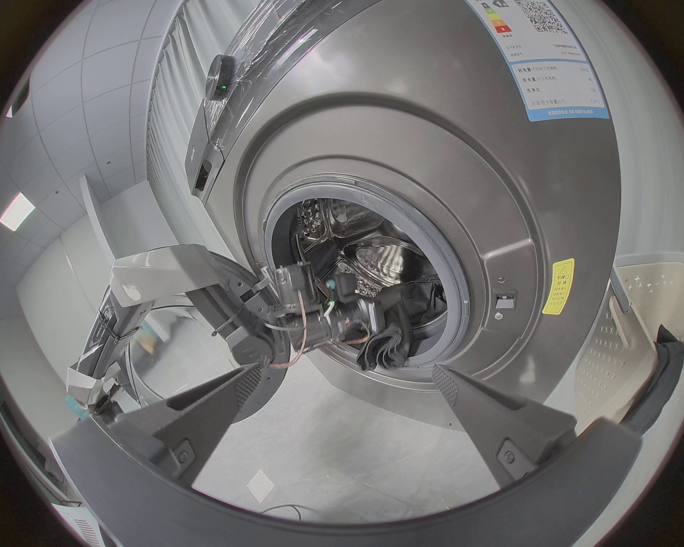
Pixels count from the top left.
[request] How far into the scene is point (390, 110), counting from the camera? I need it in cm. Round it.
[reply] 10
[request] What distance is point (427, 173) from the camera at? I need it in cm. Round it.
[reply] 12
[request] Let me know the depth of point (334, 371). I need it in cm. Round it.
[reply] 50
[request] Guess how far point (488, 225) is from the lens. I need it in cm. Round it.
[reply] 11
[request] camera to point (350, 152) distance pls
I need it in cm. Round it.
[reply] 14
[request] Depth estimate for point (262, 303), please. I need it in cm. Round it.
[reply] 35
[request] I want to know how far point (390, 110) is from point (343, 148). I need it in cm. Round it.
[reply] 5
